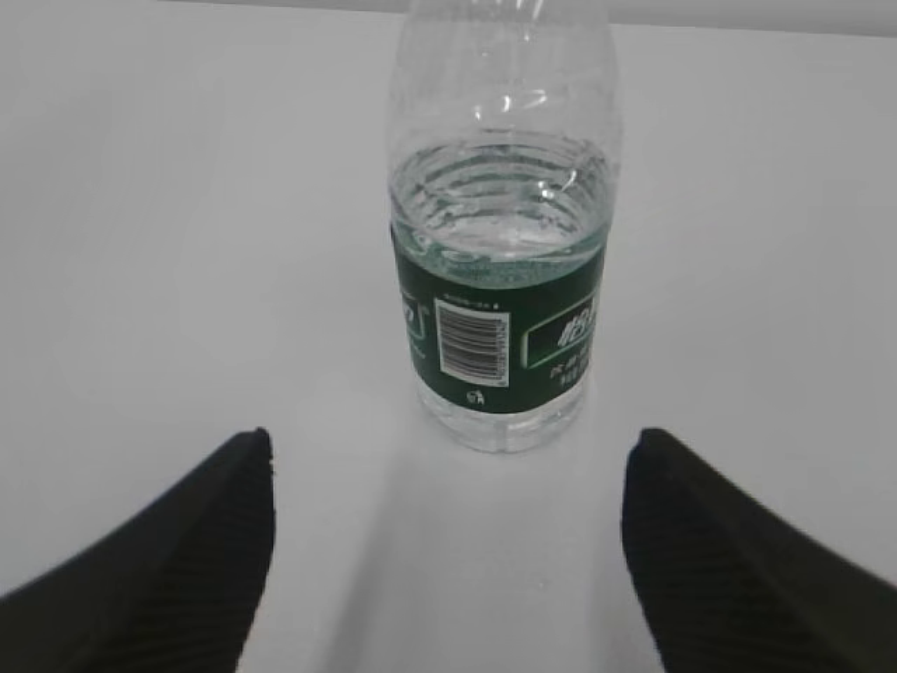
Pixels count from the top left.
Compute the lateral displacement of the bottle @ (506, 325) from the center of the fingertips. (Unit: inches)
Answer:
right: 0.7 inches
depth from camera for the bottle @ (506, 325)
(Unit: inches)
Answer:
7.2 inches
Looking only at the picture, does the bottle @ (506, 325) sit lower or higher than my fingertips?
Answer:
higher
